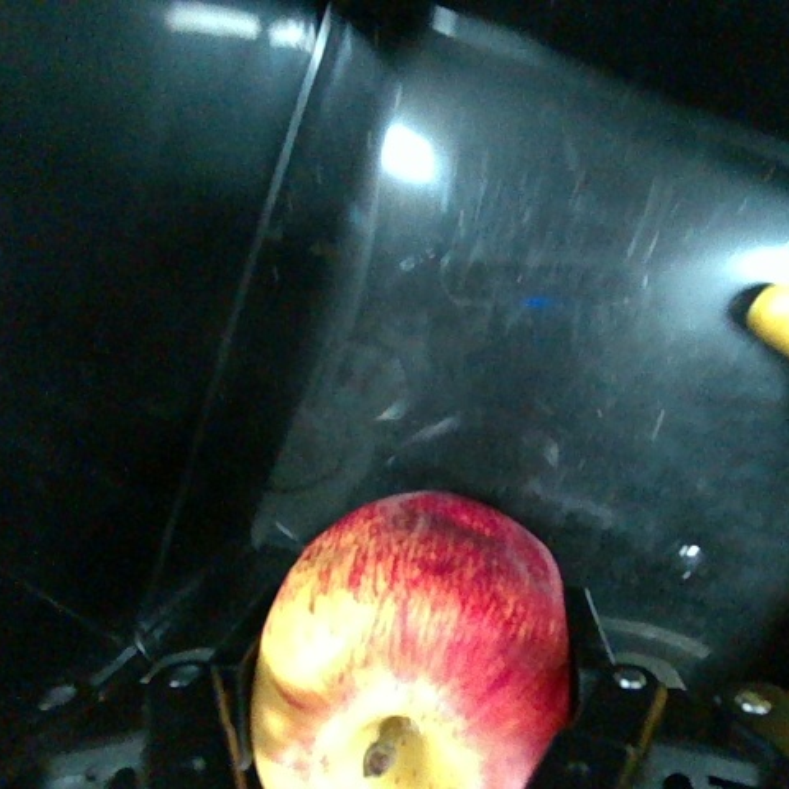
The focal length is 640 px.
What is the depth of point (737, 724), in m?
0.100
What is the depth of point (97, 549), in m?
0.170
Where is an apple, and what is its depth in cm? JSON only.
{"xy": [415, 658], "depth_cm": 11.5}
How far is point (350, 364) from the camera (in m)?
0.183
